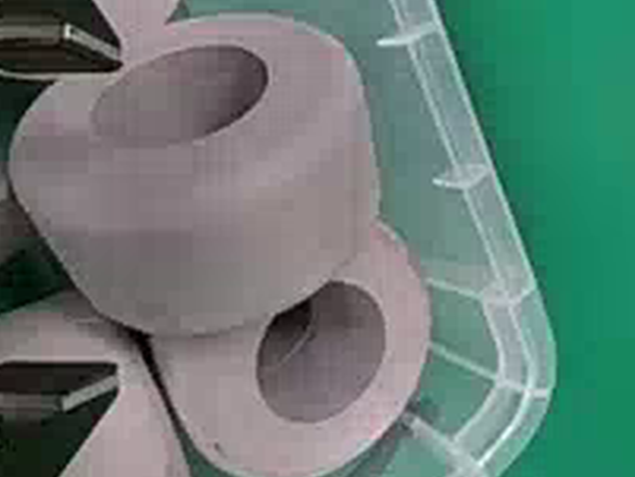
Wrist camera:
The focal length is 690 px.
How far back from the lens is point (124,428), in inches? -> 8.3 in
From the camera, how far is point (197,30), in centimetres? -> 21.3 cm
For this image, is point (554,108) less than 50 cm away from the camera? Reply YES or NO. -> YES
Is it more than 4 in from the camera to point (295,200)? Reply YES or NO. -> YES
